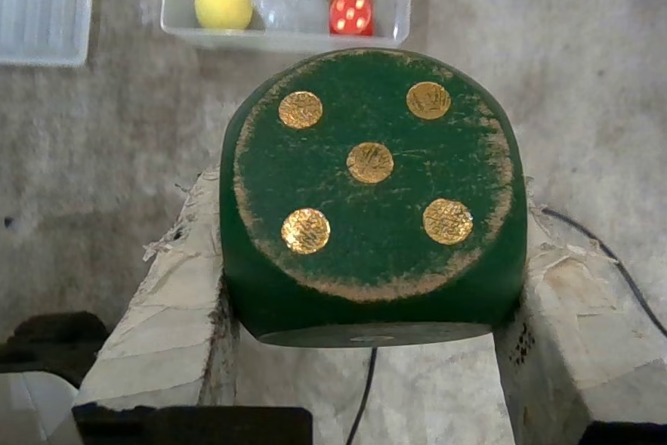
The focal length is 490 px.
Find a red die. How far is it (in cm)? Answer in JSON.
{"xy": [352, 8], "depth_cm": 52.7}
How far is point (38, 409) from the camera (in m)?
0.337
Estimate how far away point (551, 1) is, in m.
0.562
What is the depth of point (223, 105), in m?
0.588
